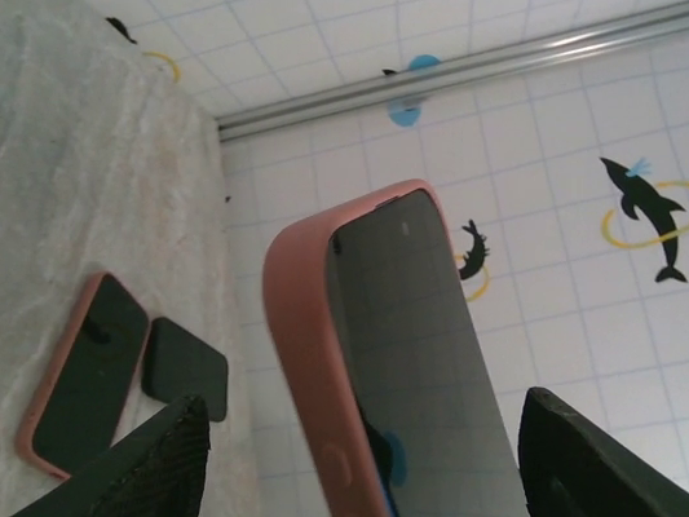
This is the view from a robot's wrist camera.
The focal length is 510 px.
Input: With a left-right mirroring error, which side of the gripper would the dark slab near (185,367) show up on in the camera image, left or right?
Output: right
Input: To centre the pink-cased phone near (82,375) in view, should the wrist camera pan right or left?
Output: left
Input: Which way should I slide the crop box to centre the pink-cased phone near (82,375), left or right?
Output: left
